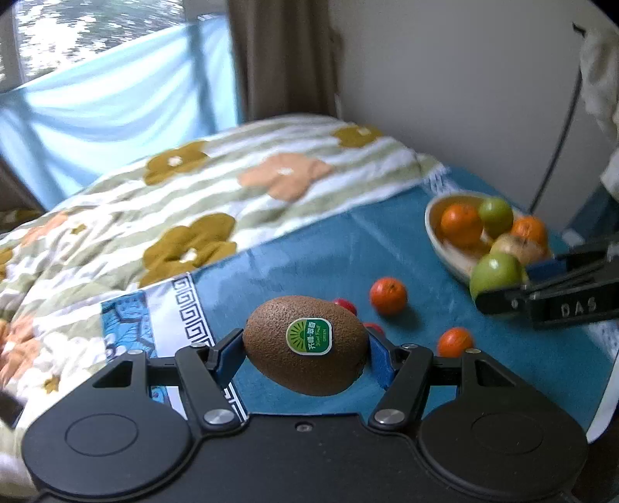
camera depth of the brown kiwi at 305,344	117 mm
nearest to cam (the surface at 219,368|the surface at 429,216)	the surface at 219,368
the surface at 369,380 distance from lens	239 mm
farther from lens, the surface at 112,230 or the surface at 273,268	the surface at 112,230
